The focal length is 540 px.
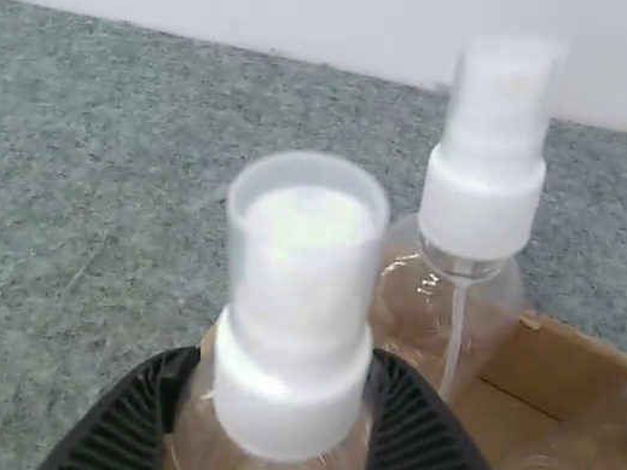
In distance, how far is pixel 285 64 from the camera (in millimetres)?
330

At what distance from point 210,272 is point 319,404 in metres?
0.153

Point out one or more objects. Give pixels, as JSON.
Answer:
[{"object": "capped spray bottle", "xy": [294, 285]}]

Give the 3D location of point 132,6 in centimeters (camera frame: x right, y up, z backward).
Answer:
(-11.1, 13.9, -33.5)

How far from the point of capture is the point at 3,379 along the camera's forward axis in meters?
0.205

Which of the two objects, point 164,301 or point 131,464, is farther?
point 164,301

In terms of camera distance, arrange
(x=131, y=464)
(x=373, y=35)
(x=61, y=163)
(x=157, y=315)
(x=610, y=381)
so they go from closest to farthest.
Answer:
(x=131, y=464), (x=610, y=381), (x=157, y=315), (x=61, y=163), (x=373, y=35)

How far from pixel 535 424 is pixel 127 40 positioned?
299 millimetres

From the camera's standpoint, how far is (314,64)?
1.090ft

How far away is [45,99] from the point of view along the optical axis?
295 mm

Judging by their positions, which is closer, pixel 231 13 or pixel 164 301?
pixel 164 301

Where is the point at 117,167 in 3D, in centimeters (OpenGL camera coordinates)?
(-9.8, 3.4, -27.2)

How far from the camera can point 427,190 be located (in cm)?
11.6

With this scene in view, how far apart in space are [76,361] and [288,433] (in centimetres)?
14.6

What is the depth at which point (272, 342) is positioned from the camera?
0.090m

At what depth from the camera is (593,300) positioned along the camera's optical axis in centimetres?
24.9

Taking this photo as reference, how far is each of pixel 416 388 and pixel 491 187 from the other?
0.042 m

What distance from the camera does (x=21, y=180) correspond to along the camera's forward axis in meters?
0.262
